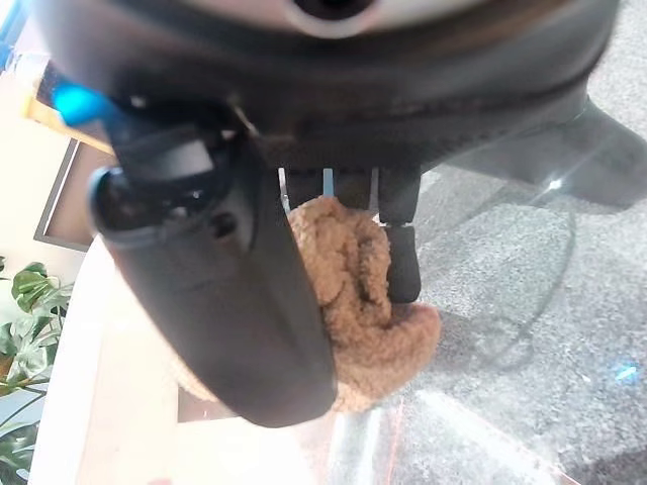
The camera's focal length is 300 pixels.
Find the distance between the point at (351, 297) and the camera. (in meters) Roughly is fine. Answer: 0.09 meters
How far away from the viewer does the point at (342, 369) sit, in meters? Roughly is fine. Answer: 0.09 meters
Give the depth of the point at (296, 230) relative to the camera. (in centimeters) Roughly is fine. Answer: 9 centimeters
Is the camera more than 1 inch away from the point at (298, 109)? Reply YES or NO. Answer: YES
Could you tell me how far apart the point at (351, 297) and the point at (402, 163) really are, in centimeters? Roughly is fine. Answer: 4 centimeters
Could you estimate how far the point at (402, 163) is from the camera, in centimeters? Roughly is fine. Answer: 7 centimeters
